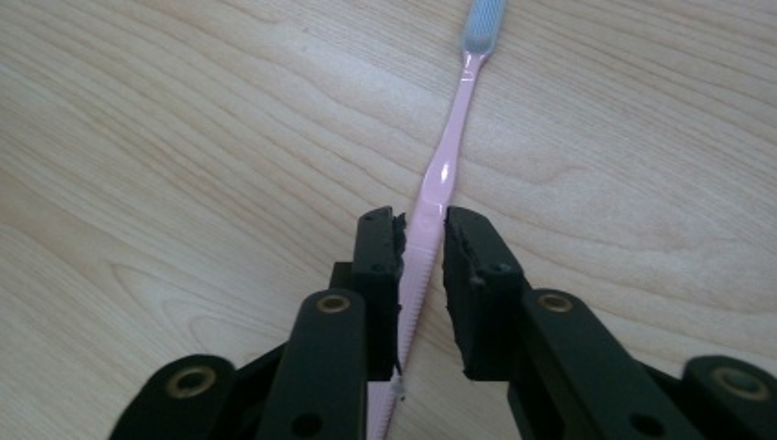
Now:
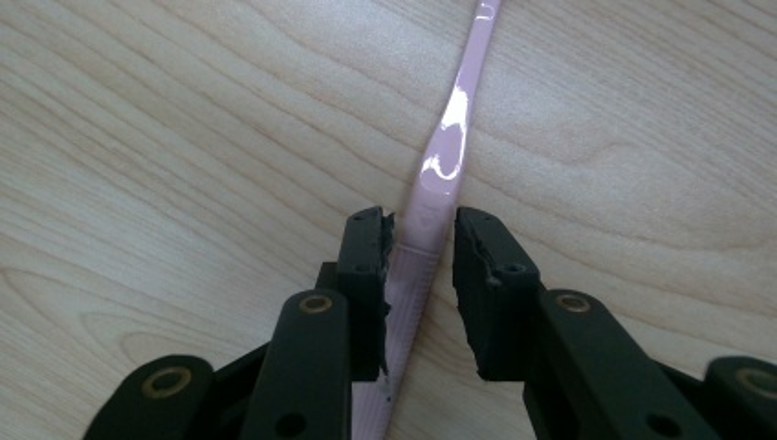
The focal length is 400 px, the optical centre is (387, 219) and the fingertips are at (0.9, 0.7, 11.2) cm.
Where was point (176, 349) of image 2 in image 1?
[230, 331]
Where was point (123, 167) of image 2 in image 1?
[206, 189]
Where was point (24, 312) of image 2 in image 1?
[123, 299]
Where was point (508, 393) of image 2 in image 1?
[494, 393]
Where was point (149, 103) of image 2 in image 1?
[229, 144]
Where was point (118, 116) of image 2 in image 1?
[207, 153]
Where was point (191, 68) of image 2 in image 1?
[260, 120]
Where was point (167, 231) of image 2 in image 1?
[233, 236]
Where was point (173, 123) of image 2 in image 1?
[244, 157]
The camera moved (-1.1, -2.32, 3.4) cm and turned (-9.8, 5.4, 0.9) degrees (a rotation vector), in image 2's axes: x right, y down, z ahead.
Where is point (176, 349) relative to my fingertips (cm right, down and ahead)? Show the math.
Match in image 1: (230, 331)
Lens distortion: small
Corrected for the turn = (230, 331) rotated by (9.8, -5.4, -0.9) degrees = (192, 266)
Shift in y = 266 − 349 = -83 px
Pixels from centre = 266 − 219 = 47 px
Depth = (focal length × move down − pixels from centre × move ahead) / shift = (400 × (-2.32) − 47 × 3.4) / (-83) = (-928 − 159.8) / (-83) = -1087.8 / (-83) = 13.1 cm
Right of the camera = (x − centre x) × depth / focal length = (176 − 387) × 13.1 / 400 = -6.9 cm
Down from the camera = (y − centre y) × depth / focal length = (349 − 219) × 13.1 / 400 = 4.3 cm
From the fingertips = (right, down, depth) − fingertips = (-6.9, 4.3, 13.1) − (0.9, 0.7, 11.2) = (-7.8, 3.6, 1.9) cm
Between the fingers? no
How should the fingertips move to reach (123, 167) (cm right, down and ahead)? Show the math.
Match in image 1: (206, 189)
Lens distortion: small
Corrected for the turn = (206, 189) rotated by (9.8, -5.4, -0.9) degrees = (151, 119)
Shift in y = 119 − 167 = -48 px
Pixels from centre = 119 − 219 = -100 px
Depth = (focal length × move down − pixels from centre × move ahead) / shift = (400 × (-2.32) − (-100) × 3.4) / (-48) = (-928 − (-340)) / (-48) = -588 / (-48) = 12.2 cm
Right of the camera = (x − centre x) × depth / focal length = (123 − 387) × 12.2 / 400 = -8.1 cm
Down from the camera = (y − centre y) × depth / focal length = (167 − 219) × 12.2 / 400 = -1.6 cm
From the fingertips = (right, down, depth) − fingertips = (-8.1, -1.6, 12.2) − (0.9, 0.7, 11.2) = (-9.0, -2.3, 1.0) cm
Between the fingers? no
